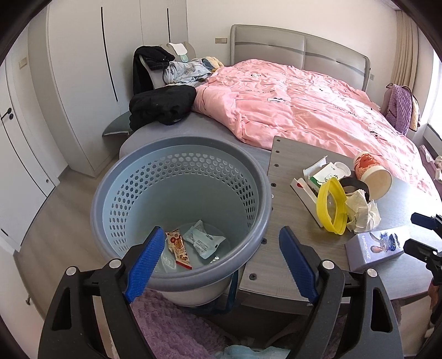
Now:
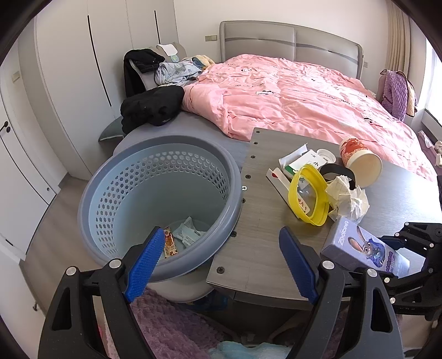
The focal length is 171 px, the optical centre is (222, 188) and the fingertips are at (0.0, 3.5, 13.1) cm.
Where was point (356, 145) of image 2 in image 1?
[369, 161]
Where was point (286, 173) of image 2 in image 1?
[310, 184]
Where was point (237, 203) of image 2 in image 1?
[269, 211]
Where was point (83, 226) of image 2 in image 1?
[98, 226]
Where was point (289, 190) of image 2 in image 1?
[316, 201]
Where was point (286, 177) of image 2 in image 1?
[309, 187]
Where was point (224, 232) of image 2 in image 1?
[259, 239]
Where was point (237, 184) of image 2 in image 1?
[268, 192]
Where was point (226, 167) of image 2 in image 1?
[254, 174]
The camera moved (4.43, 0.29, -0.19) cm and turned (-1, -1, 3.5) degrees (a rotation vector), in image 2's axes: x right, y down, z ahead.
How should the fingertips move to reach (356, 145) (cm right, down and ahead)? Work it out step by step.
Match in image 1: (369, 161)
Lens distortion: too large to triangulate
Depth by eye ≈ 21.7 cm
Right of the camera ≈ 22.9 cm
Down from the camera ≈ -7.4 cm
Offset = (right, down, depth) - fingertips = (22.9, -7.4, 21.7) - (0.0, 3.5, 13.1) = (22.9, -10.9, 8.6) cm
Would closing now pinch that exact spot? no
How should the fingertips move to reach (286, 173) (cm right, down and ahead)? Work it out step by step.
Match in image 1: (310, 184)
Lens distortion: too large to triangulate
Depth by eye ≈ 23.5 cm
Right of the camera ≈ 9.4 cm
Down from the camera ≈ -2.2 cm
Offset = (right, down, depth) - fingertips = (9.4, -2.2, 23.5) - (0.0, 3.5, 13.1) = (9.4, -5.7, 10.4) cm
Would closing now pinch that exact spot? no
